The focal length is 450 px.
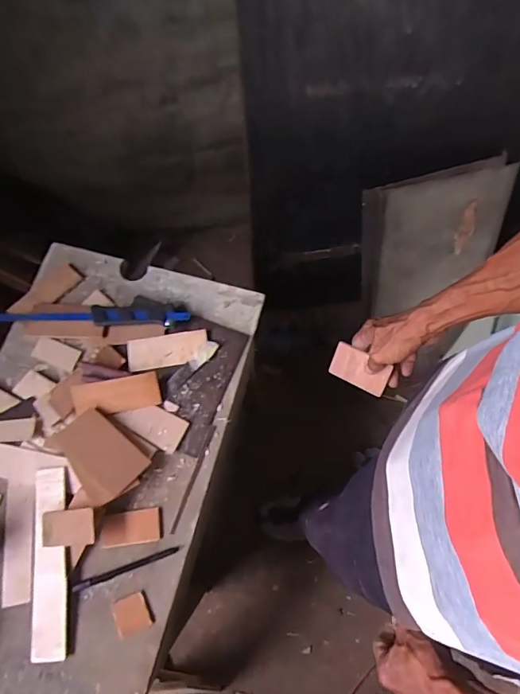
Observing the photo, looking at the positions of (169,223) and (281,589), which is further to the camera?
(169,223)

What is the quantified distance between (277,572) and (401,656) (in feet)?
2.205

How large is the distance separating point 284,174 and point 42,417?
0.522 metres

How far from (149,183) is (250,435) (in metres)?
0.671

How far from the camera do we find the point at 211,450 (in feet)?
1.949

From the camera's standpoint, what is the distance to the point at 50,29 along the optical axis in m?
0.713

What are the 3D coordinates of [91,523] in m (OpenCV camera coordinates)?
(-0.199, 0.208, 0.526)

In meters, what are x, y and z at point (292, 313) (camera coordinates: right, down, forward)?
(0.086, -0.086, 1.156)

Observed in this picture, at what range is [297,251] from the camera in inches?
38.26

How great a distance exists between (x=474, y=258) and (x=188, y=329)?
63.3 cm

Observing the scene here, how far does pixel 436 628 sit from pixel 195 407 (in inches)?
14.49

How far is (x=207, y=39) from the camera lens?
780mm

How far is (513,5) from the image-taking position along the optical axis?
58.1 cm

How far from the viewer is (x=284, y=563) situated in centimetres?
106.3

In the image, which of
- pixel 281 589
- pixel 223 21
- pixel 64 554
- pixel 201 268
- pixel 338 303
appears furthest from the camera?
pixel 201 268

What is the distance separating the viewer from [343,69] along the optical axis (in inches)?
23.80

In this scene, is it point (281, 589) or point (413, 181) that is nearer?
point (413, 181)

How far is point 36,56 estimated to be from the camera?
76.8 centimetres

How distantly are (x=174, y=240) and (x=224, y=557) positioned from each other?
85.3 cm

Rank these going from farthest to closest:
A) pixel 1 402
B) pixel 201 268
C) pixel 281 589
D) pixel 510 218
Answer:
pixel 201 268 > pixel 281 589 > pixel 510 218 > pixel 1 402

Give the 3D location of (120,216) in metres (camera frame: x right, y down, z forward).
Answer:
(-0.371, -0.348, 1.186)

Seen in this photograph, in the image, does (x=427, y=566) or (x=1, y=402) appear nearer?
(x=427, y=566)

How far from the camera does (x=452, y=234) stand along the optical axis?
2.858 ft
